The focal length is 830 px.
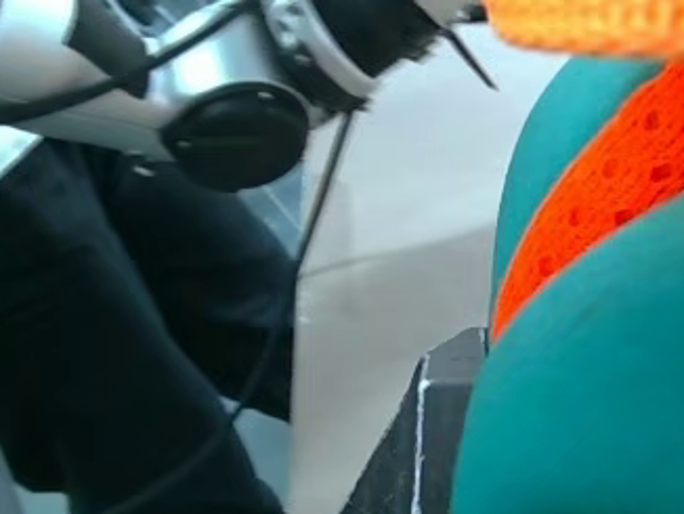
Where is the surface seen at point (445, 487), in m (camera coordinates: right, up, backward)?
(0.008, -0.019, -0.066)

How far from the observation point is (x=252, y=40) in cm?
36.8

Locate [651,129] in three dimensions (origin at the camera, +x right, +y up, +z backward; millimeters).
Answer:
(21, 9, -54)

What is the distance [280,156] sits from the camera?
0.386 metres

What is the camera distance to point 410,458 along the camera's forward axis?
0.069 metres

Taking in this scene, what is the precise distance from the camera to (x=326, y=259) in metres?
0.482

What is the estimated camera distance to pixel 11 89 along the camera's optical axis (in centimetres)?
33.4

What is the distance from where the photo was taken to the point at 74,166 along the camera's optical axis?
0.640 meters

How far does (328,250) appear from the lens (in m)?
0.488

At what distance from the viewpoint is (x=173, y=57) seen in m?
0.366

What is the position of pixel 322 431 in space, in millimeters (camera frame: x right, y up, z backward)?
(-8, -79, -380)

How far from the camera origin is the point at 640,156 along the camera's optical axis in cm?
5.4
